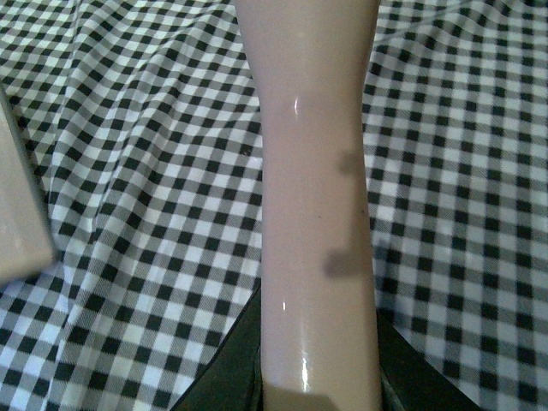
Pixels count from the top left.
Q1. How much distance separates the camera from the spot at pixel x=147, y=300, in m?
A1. 0.224 metres.

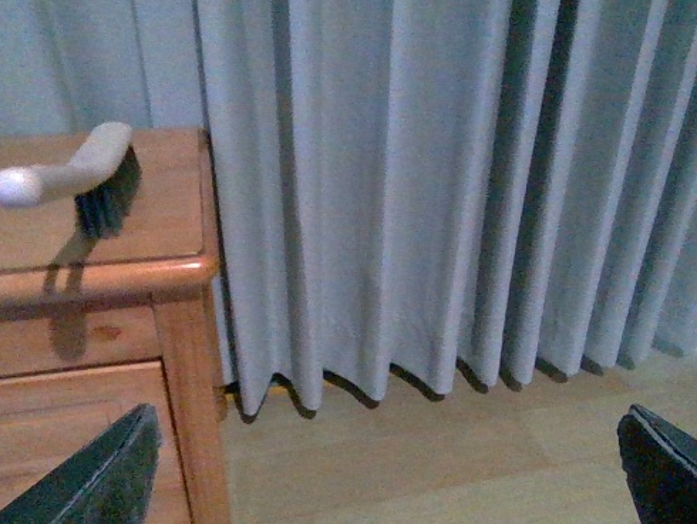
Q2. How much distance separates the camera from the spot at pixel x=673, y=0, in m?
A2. 0.831 metres.

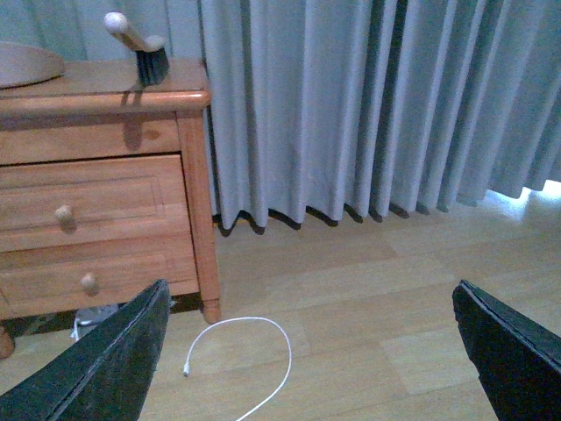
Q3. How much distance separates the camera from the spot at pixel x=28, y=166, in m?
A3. 0.514 metres.

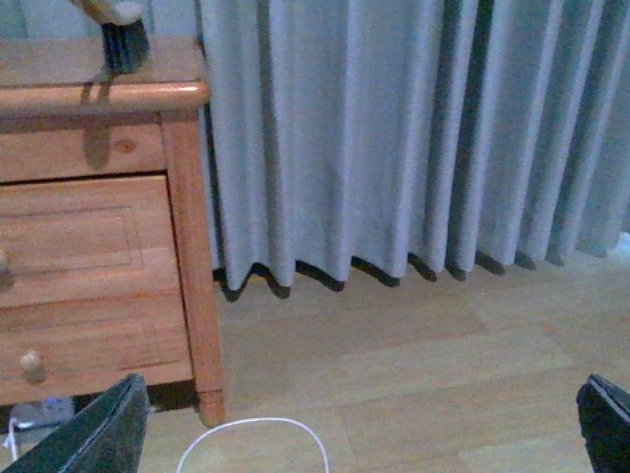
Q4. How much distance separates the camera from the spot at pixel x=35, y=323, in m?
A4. 0.610 metres.

